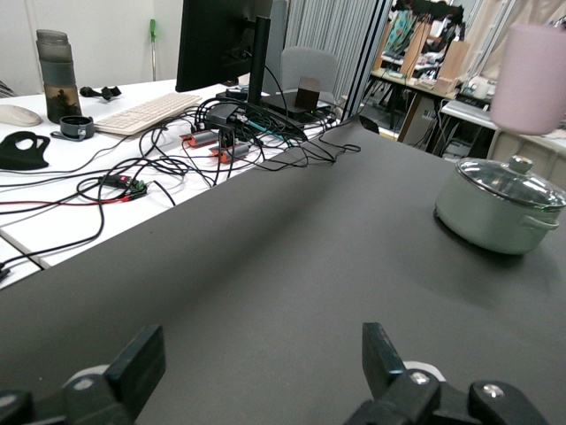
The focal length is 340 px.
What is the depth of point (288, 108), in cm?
122.8
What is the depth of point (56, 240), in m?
0.55
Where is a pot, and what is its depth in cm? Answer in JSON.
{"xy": [499, 208], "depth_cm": 70.9}
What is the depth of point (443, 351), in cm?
51.2
